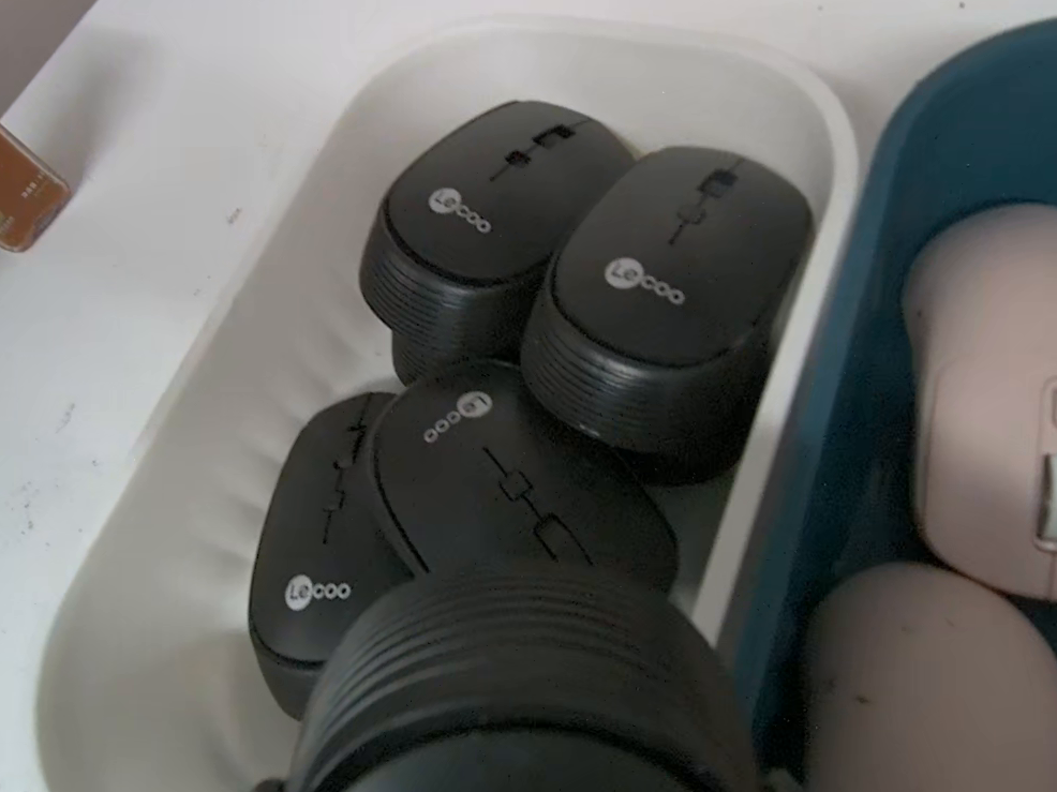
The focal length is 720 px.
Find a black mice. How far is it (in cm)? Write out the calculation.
Position in the image: (489, 200)
Edge pixels: (395, 365), (552, 105)
Size in the image = √((552 − 395)² + (365 − 105)²) = 304 px
Real size ≈ 9.4 cm
Depth = focal length × real size ÷ size in the image = 720 × 9.4 ÷ 304 = 22.3 cm
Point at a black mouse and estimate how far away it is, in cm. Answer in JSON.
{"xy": [646, 343], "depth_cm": 17.2}
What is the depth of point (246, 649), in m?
0.239
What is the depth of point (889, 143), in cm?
17.7
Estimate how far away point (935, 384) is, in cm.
18.5
